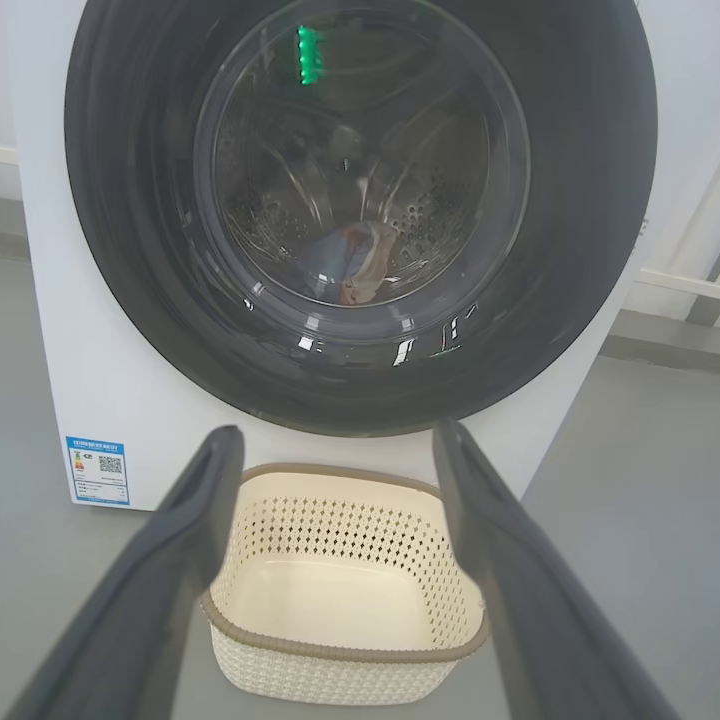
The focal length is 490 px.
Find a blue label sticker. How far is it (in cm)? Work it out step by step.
Position in the image: (99, 468)
Edge pixels: (71, 473), (126, 468)
Size in pixels = sqrt((126 - 71)^2 + (473 - 468)^2) = 55 px
Real size: about 6.9 cm
Depth = focal length * real size / size in pixels = 490 * 6.9 / 55 = 61.5 cm
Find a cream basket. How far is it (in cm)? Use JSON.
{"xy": [344, 606], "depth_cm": 57.9}
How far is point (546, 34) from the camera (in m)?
0.34
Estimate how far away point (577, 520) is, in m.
0.77
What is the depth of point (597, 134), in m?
0.38
